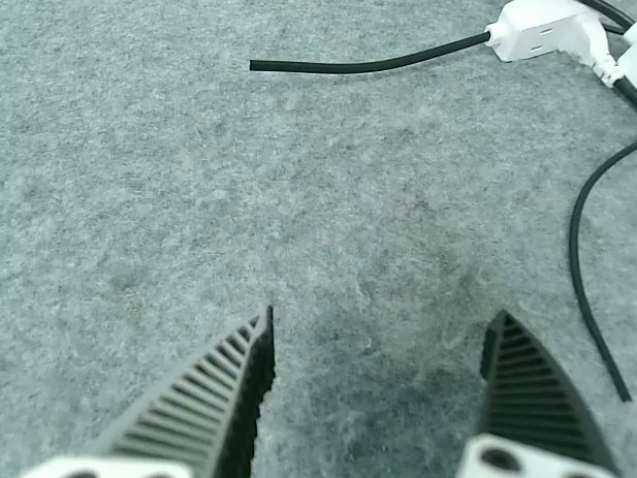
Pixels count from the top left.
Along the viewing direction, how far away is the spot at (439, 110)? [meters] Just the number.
0.209

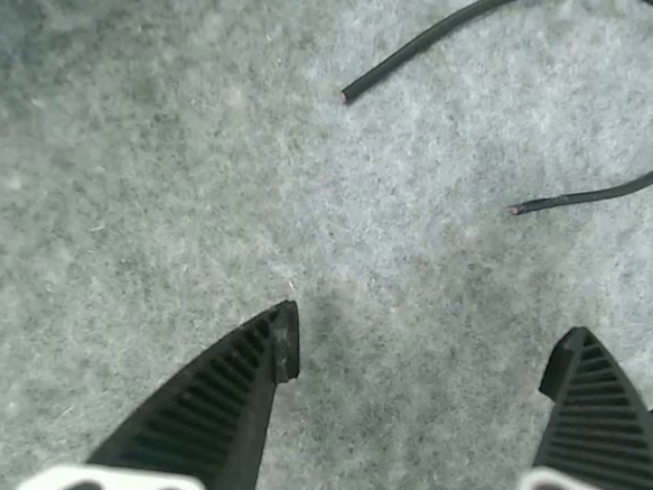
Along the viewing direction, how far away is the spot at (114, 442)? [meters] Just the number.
0.082

